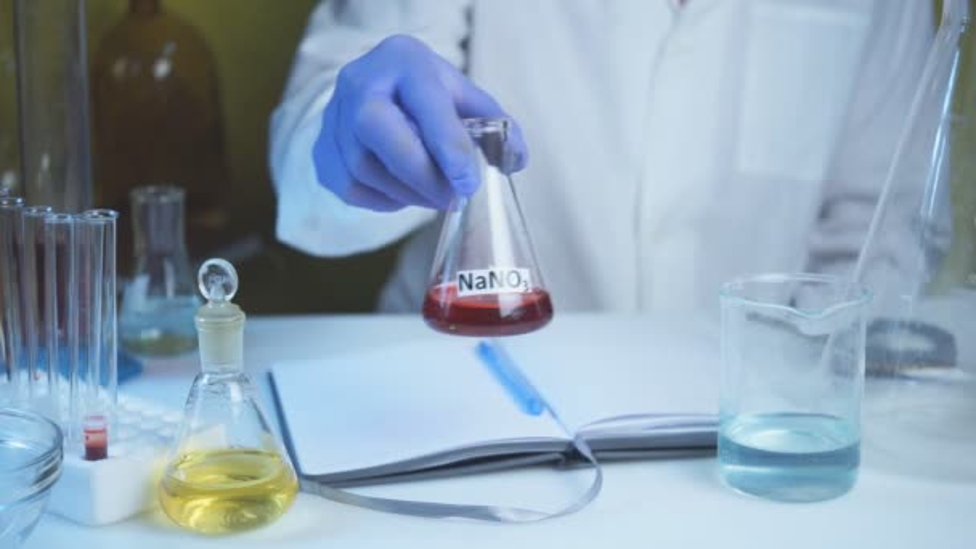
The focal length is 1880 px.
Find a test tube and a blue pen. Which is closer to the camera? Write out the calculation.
Test tube: pixel (93, 329), depth ≈ 99.3 cm
Blue pen: pixel (511, 378), depth ≈ 111.5 cm
Compare the depths: 99.3 < 111.5
Answer: test tube
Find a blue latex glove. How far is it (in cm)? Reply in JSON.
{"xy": [403, 130], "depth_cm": 106.7}
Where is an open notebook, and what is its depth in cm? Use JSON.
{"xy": [483, 416], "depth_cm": 105.2}
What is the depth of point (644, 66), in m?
1.470
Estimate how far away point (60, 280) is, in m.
0.994
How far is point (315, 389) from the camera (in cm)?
111.1
